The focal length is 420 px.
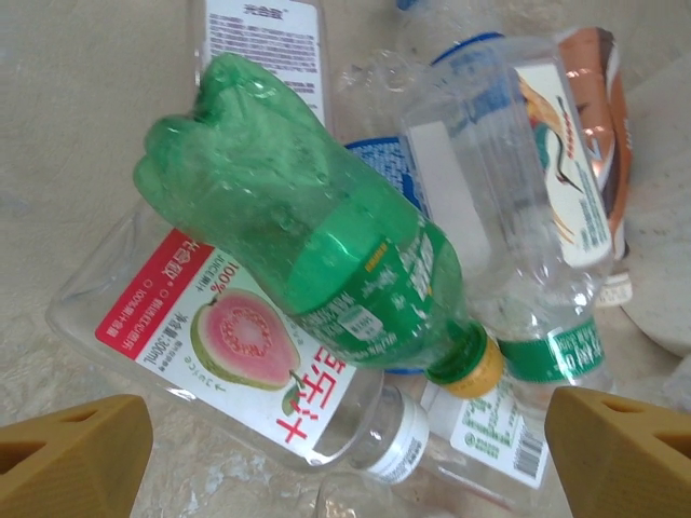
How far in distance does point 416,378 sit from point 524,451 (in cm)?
6.1

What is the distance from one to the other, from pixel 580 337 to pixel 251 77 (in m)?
0.155

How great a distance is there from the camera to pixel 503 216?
0.534 ft

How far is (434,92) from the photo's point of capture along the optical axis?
0.605ft

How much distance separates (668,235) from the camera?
23.7 cm

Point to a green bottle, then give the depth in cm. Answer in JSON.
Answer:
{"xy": [313, 232], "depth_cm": 12.8}

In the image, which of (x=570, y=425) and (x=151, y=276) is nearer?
(x=570, y=425)

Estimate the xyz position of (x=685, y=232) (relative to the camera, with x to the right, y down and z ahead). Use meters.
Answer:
(0.189, -0.013, 0.229)

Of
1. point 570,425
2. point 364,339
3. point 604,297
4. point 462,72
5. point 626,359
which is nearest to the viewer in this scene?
point 570,425

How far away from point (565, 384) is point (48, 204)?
238 mm

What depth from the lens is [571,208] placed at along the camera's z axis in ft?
0.499

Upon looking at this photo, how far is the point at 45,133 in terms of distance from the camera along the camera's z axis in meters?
0.195

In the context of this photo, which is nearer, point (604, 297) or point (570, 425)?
point (570, 425)

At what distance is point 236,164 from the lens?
0.121 m

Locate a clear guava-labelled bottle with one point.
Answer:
(216, 335)

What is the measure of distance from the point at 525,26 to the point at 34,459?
14.54 inches

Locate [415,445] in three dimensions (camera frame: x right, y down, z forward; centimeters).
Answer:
(3.2, 8.2, 18.1)

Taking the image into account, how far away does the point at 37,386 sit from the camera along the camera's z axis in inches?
6.93

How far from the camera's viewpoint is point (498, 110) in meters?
0.153
